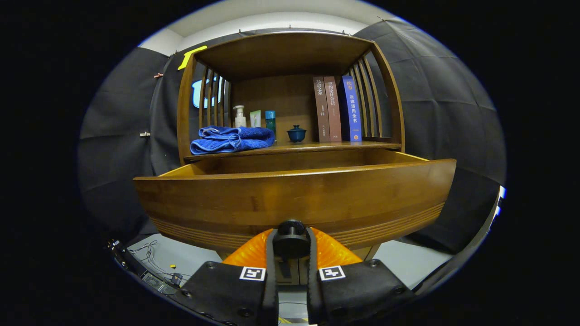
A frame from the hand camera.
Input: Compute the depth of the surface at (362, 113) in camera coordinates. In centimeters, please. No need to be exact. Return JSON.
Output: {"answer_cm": 46}
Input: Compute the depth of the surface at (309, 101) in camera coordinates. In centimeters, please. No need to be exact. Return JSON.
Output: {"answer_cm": 58}
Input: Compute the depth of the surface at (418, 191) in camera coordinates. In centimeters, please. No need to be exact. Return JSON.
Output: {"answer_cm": 15}
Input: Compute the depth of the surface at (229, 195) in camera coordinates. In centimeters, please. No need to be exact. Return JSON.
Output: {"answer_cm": 14}
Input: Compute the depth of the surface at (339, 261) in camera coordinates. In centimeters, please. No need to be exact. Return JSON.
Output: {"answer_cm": 8}
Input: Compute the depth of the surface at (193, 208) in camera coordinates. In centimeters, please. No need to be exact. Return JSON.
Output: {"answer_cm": 15}
